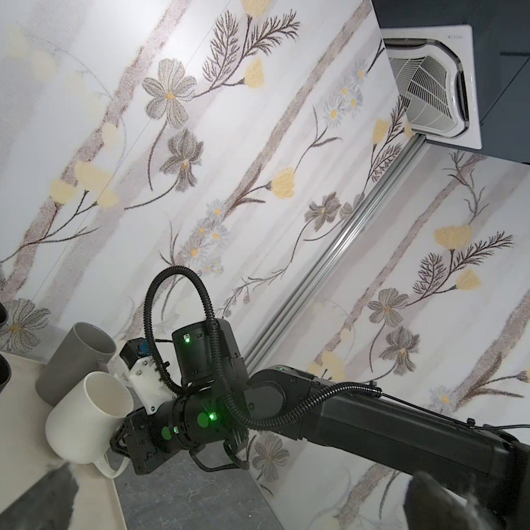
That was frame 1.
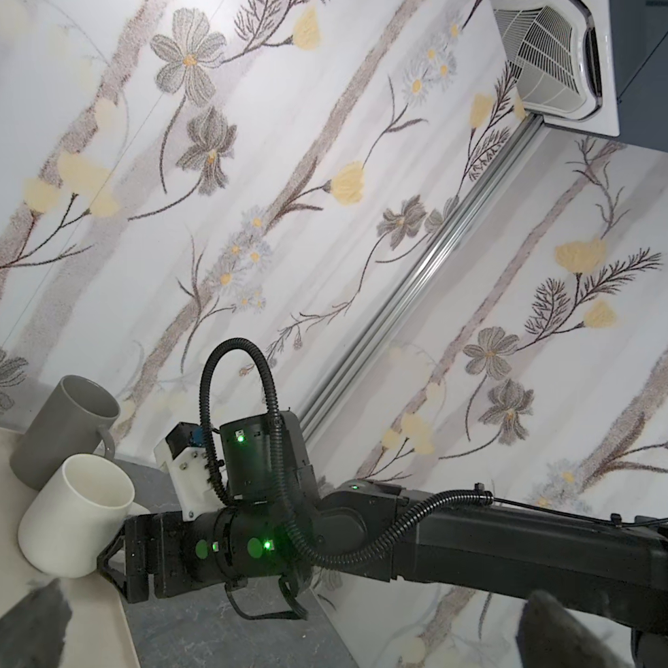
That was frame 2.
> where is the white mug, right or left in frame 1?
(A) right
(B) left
(B) left
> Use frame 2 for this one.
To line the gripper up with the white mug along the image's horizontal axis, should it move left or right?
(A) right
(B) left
(B) left
